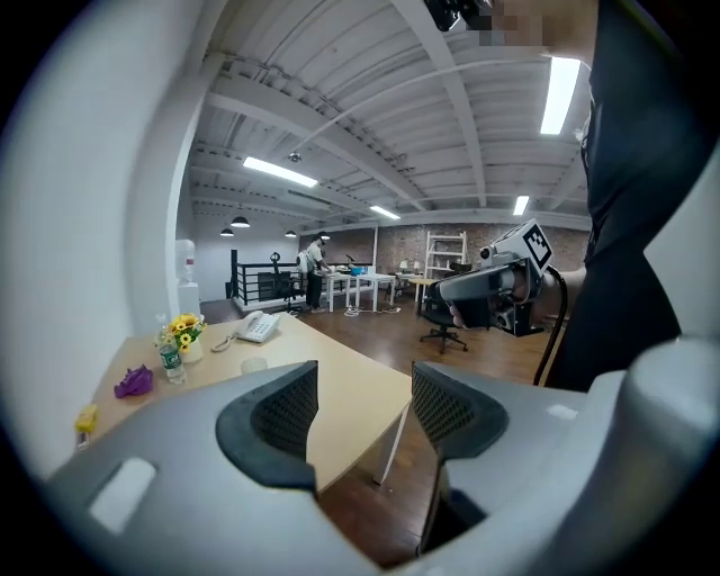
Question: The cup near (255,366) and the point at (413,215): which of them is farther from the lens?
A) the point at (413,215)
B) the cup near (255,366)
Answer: A

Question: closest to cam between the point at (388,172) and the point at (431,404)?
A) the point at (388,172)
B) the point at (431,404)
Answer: B

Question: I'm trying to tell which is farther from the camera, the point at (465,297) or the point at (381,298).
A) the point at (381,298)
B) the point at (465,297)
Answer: A

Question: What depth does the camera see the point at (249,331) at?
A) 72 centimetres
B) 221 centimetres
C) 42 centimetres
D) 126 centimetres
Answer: A

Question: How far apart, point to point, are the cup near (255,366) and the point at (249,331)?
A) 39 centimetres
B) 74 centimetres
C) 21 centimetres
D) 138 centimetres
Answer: A

